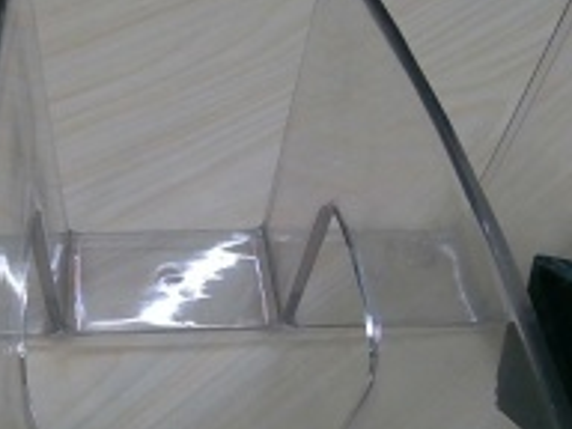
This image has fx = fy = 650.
From the lens, the spot at pixel column 61, row 102 is about 31 cm away.
As far as I can tell, the rack near column 189, row 272 is 25 cm from the camera.
Seen from the camera, the spot at pixel column 239, row 358 lies at a depth of 23 cm.
The range from the camera to the spot at pixel column 132, row 111 is 31 cm.
The vector from the rack near column 189, row 272 to the spot at pixel column 329, row 183 has a length of 8 cm.
The spot at pixel column 239, row 358 lies at a distance from the spot at pixel column 132, row 111 of about 14 cm.
